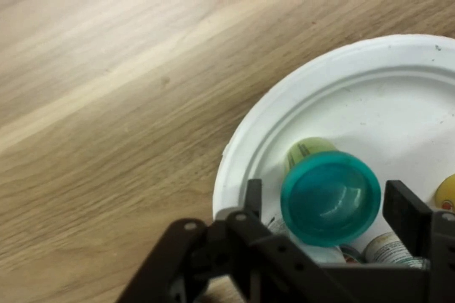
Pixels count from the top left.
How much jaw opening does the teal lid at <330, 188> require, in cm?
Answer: It's about 5.0 cm across.
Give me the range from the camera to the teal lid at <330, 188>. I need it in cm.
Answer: Close to 15.7 cm.
